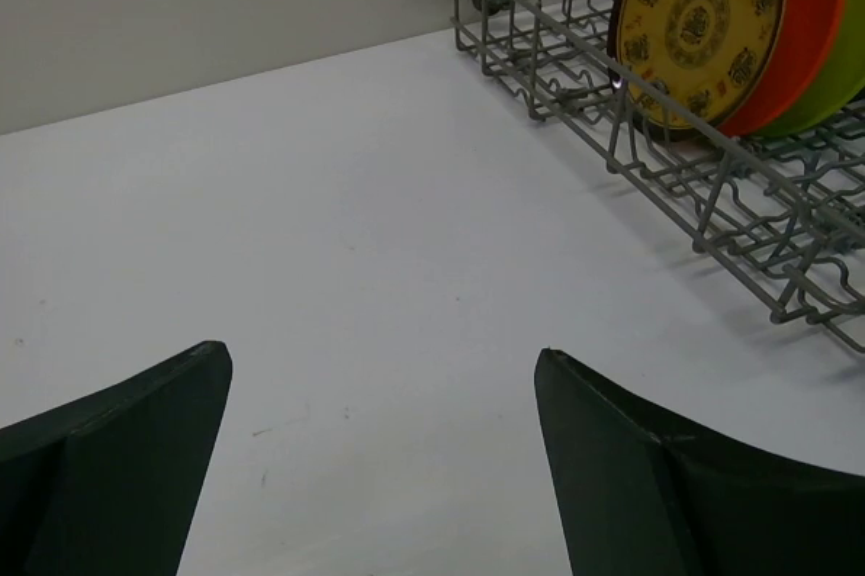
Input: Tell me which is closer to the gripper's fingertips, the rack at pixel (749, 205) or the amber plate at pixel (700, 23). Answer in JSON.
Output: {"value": "rack"}
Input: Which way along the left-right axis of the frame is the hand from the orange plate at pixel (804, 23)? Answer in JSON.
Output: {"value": "left"}
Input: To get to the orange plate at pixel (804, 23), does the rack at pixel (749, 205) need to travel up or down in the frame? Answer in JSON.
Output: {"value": "up"}
